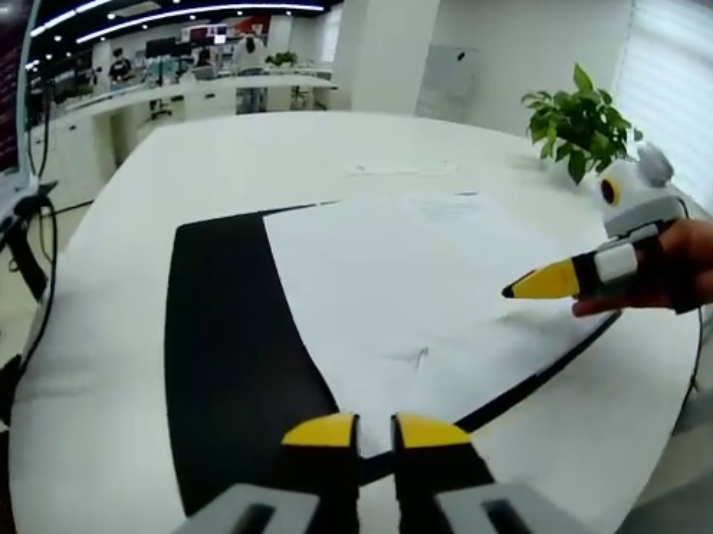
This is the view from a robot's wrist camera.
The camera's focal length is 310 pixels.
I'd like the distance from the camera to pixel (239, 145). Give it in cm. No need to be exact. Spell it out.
Fifty-nine centimetres
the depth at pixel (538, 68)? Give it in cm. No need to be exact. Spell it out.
One hundred ninety-five centimetres
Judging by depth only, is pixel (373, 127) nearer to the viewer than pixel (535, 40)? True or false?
True
